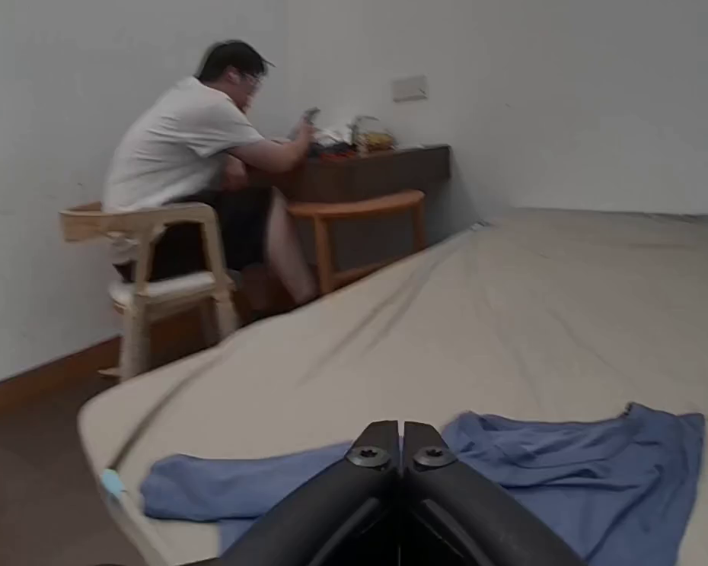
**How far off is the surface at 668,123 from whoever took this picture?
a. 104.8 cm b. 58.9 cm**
a

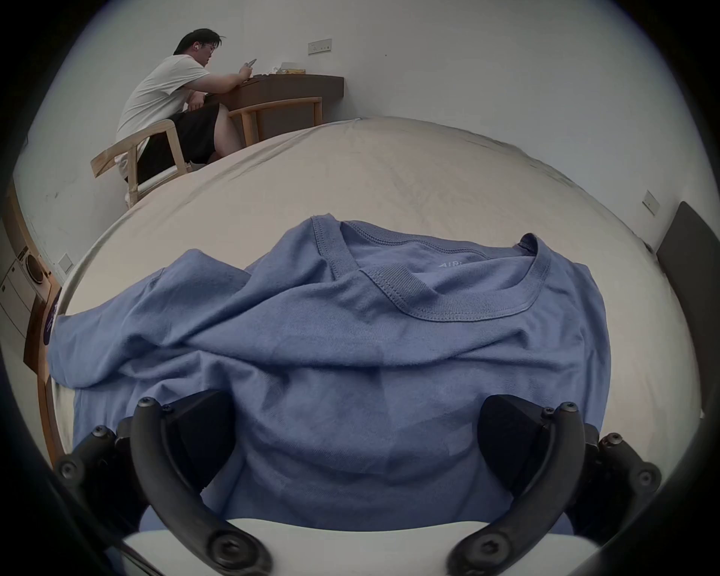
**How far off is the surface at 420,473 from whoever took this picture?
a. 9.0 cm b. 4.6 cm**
a

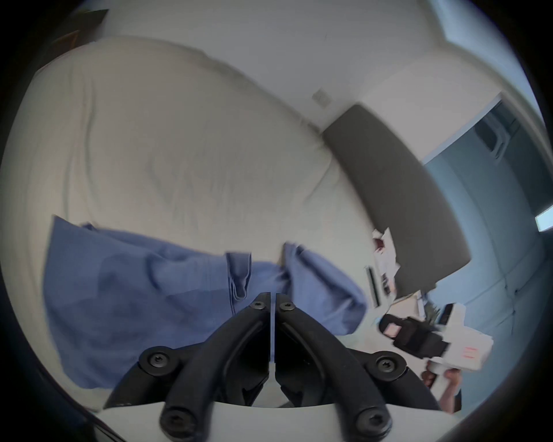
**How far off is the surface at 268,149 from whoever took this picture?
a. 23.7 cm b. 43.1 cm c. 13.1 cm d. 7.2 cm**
b

